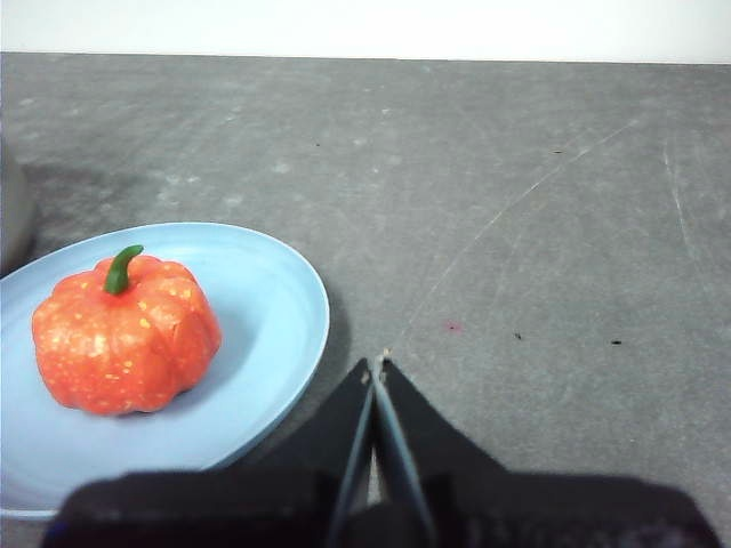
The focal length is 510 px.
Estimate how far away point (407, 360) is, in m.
0.278
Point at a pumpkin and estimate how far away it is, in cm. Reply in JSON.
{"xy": [128, 333], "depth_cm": 22.0}
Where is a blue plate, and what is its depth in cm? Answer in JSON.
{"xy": [267, 297], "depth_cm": 31.1}
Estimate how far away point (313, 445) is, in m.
0.085
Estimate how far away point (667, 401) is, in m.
0.254
